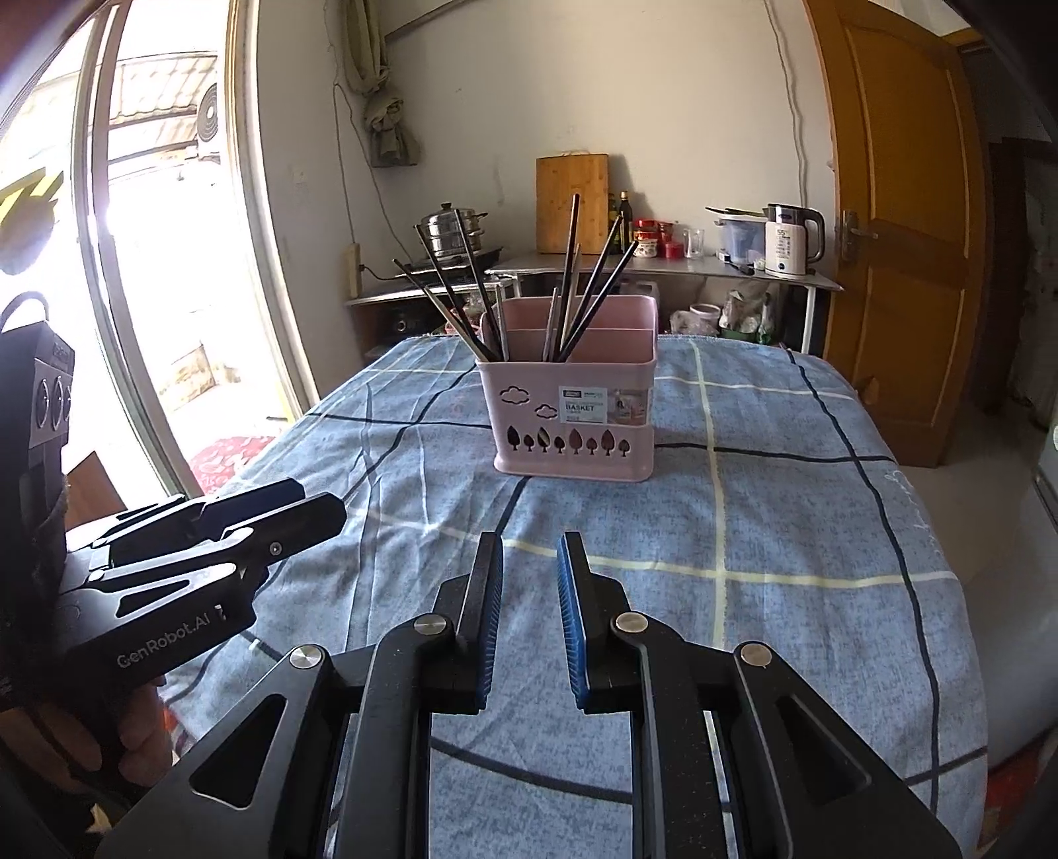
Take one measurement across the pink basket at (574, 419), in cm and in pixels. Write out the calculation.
True span ≈ 13.7 cm
Opposite edges: (483, 384), (651, 389)
Span in pixels = √((651 − 483)² + (389 − 384)²) = 168 px
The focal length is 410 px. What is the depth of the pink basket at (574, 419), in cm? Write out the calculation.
Distance from the camera = focal length × true span / span in pixels = 410 × 13.7 / 168 = 33.4 cm
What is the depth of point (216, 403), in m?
2.749
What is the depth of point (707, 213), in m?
1.326
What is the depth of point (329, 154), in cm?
119.5
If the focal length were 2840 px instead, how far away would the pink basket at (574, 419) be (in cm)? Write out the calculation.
Distance from the camera = focal length × true span / span in pixels = 2840 × 13.7 / 168 = 231.6 cm
